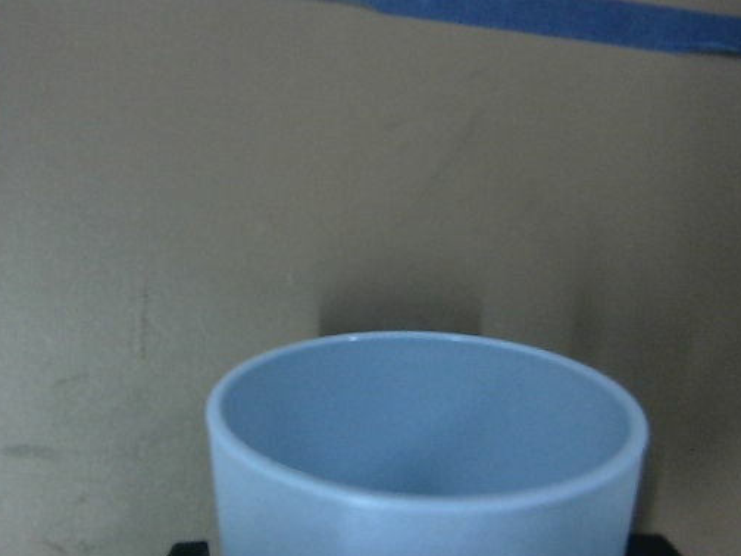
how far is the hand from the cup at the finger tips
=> 0.8 inches
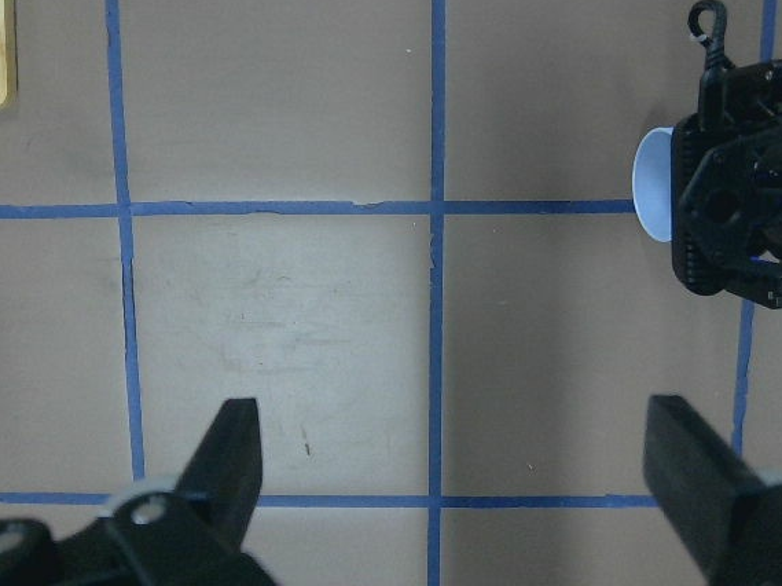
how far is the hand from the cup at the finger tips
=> 14.0 inches
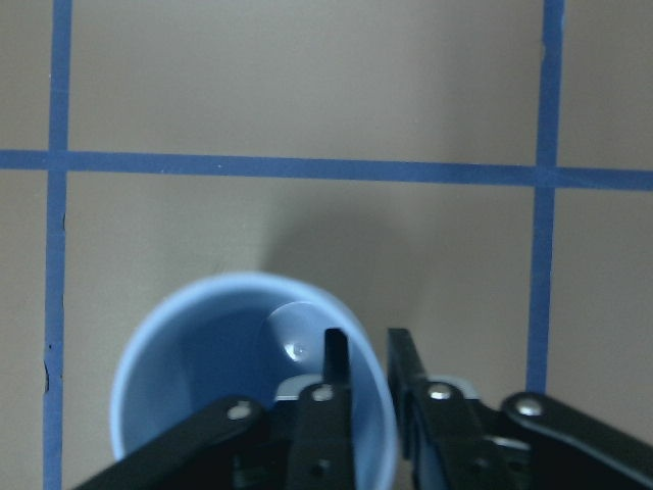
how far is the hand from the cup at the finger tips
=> 2.9 inches
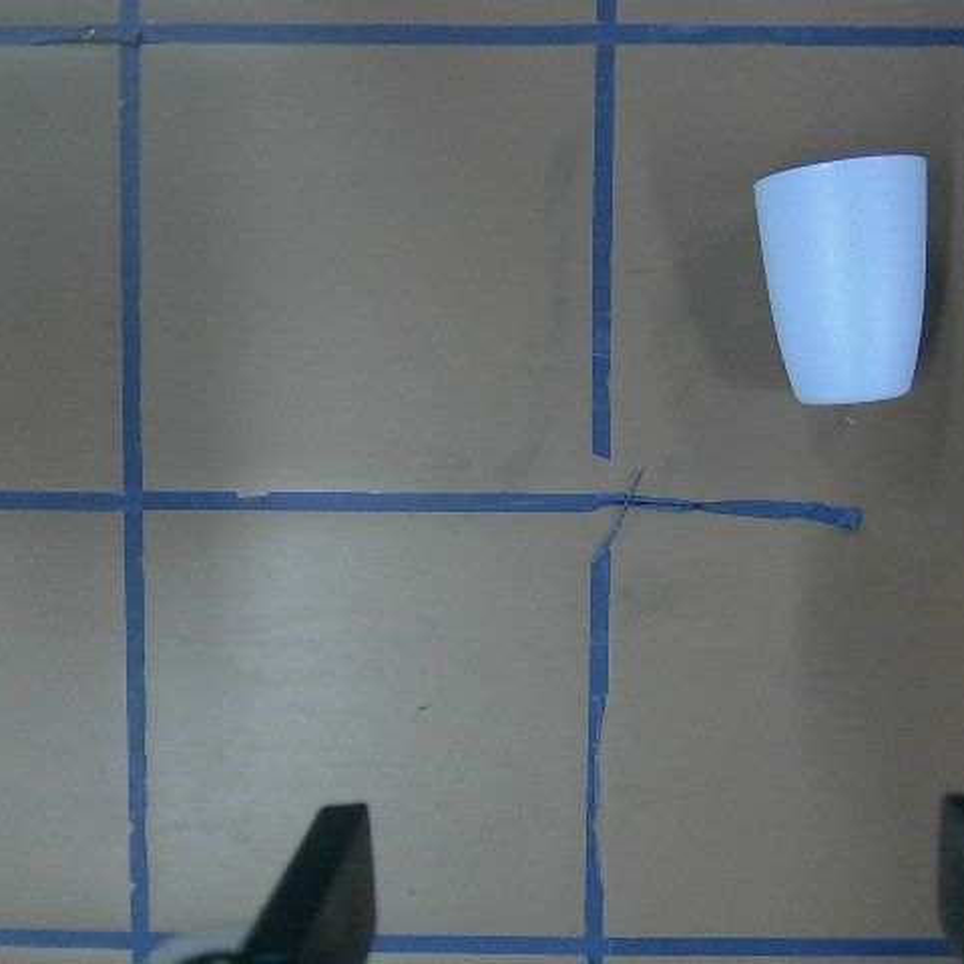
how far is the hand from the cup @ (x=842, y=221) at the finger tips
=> 12.8 inches
